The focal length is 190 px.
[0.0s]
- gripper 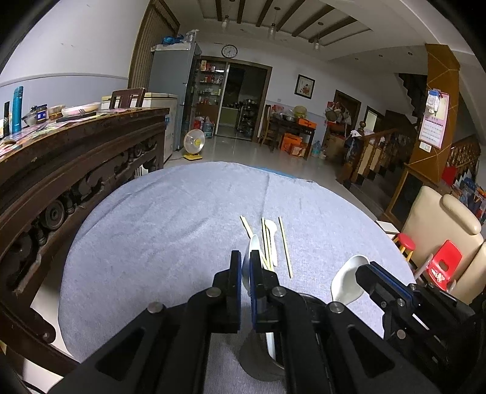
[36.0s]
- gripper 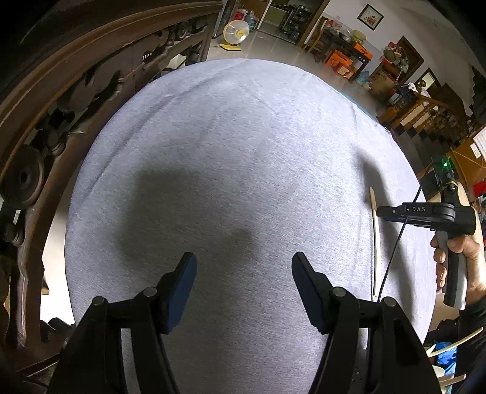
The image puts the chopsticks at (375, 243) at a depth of 9.6 inches.
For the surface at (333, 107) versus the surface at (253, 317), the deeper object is the surface at (333, 107).
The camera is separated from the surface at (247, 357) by 5.4 inches.
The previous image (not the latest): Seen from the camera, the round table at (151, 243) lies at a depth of 12.7 inches.
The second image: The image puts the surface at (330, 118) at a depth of 13.6 inches.
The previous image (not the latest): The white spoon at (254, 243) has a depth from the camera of 5.9 inches.
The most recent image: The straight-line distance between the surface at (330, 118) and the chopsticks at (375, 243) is 10.9 inches.
